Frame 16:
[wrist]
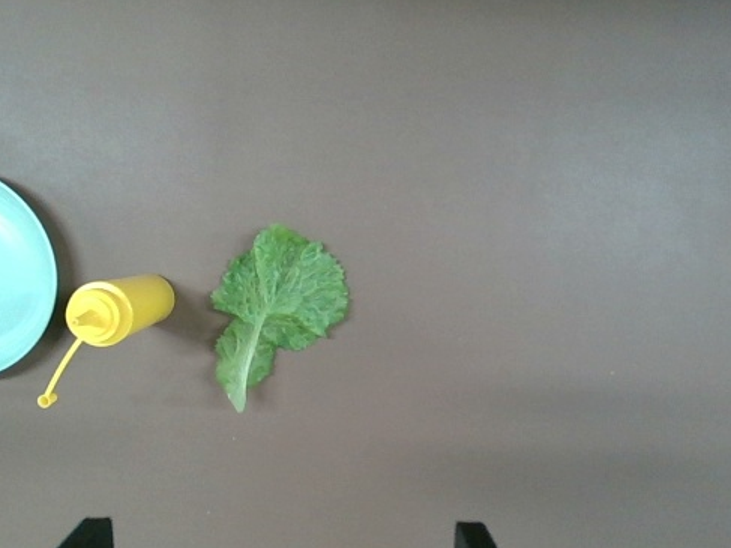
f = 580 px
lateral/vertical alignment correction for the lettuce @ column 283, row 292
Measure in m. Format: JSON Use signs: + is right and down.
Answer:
{"right_m": -0.027, "down_m": -0.045}
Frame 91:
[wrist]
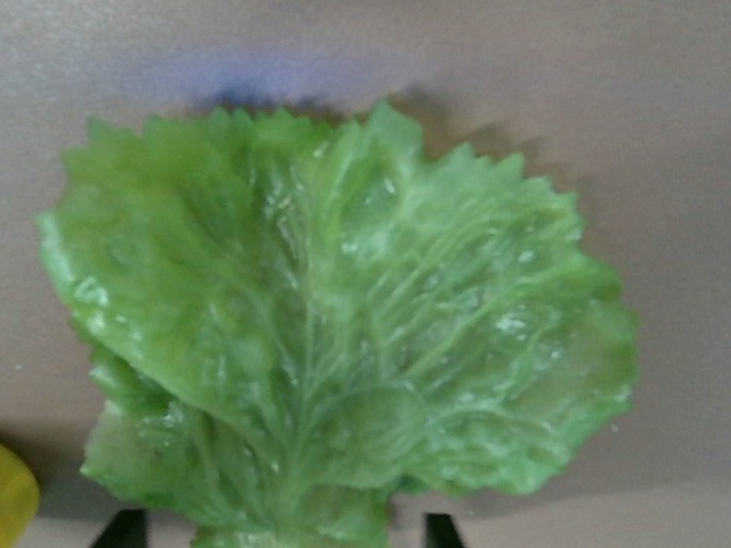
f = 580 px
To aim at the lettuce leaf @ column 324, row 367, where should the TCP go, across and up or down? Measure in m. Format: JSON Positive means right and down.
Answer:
{"right_m": 0.010, "down_m": -0.057}
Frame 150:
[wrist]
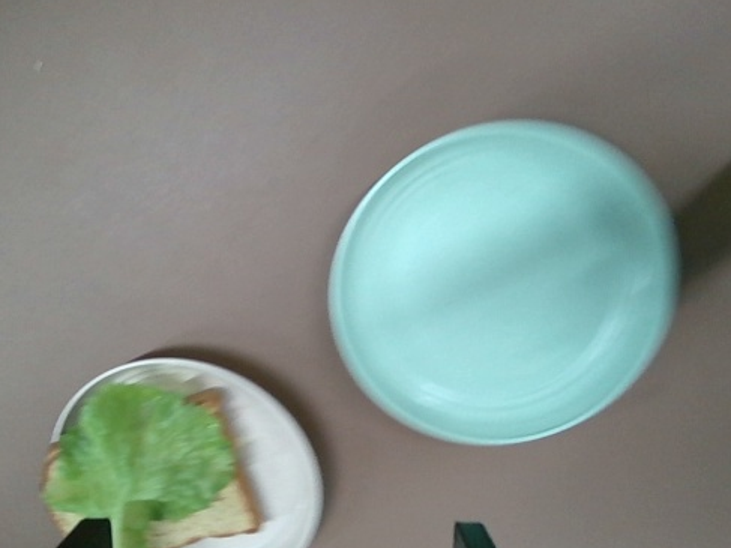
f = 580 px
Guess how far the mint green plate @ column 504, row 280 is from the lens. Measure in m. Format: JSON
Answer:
{"value_m": 0.363}
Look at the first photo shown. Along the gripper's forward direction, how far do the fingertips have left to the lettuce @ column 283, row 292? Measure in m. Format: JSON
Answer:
{"value_m": 0.384}
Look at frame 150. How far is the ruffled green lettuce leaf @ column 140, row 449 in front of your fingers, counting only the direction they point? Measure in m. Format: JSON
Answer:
{"value_m": 0.220}
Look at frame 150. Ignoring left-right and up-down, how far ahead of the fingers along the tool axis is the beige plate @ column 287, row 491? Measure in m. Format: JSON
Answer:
{"value_m": 0.258}
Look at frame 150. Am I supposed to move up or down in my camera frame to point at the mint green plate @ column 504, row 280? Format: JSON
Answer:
{"value": "up"}
